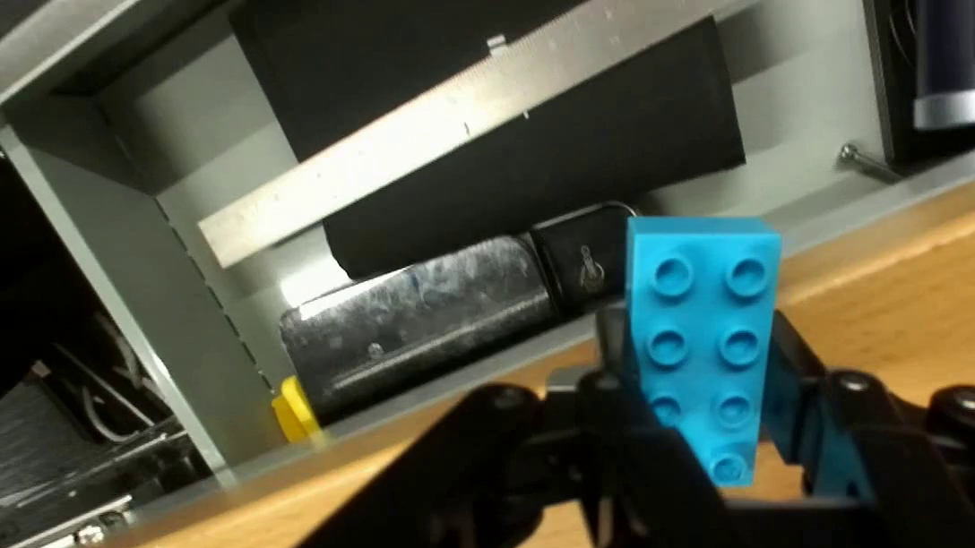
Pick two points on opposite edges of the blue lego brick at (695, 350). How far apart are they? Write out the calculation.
Real span ≈ 2.9 cm
Edge pixels: (635, 349), (767, 353)
Apparent span = √((767 − 635)² + (353 − 349)²) = 132 px
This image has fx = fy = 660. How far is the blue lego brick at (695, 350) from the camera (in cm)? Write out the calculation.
Distance from the camera = focal length × real span / apparent span = 660 × 2.9 / 132 = 14.5 cm
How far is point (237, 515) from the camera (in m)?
0.21
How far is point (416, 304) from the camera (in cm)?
30.8
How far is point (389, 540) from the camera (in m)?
0.09
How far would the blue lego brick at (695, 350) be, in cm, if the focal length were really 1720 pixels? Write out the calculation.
Distance from the camera = focal length × real span / apparent span = 1720 × 2.9 / 132 = 37.8 cm
